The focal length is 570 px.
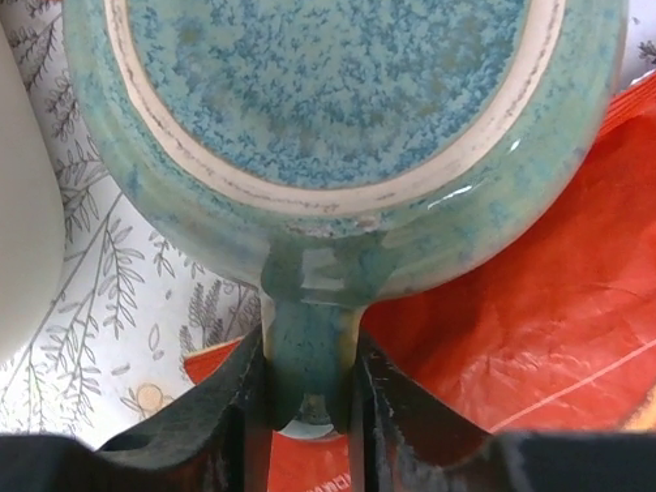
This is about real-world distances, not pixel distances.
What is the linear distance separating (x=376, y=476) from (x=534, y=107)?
0.207 feet

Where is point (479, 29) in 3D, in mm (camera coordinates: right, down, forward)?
(24, -34, 90)

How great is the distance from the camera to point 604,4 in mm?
93

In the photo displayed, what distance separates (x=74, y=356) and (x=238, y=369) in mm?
117

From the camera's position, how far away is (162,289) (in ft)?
0.62

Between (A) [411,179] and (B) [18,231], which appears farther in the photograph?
(B) [18,231]

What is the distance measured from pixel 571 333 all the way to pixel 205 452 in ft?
0.36

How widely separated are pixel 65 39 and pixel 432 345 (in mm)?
114

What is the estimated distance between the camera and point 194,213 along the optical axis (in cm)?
9.6

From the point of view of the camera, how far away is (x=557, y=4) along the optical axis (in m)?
0.09

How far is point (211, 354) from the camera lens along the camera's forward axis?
0.17 metres

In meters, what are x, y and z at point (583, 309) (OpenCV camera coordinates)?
(0.066, 0.017, 0.146)

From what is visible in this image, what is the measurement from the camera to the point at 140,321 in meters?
0.19

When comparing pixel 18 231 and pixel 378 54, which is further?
pixel 18 231

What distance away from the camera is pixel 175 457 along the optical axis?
0.206 feet

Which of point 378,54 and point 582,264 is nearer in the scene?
point 378,54

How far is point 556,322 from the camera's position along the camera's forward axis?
147mm
